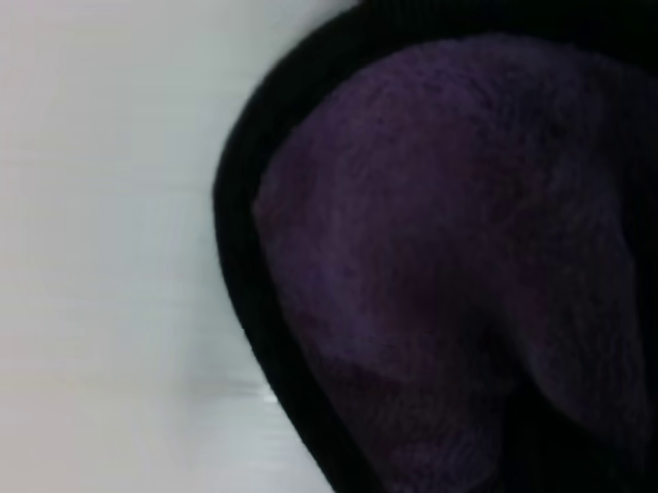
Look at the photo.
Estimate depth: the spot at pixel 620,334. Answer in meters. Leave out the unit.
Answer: 0.11
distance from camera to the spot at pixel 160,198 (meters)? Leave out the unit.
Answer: 0.12
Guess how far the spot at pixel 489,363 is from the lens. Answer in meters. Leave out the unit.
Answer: 0.12
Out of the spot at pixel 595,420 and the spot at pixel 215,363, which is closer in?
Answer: spot at pixel 595,420
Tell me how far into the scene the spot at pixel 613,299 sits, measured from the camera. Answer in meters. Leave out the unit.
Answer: 0.11
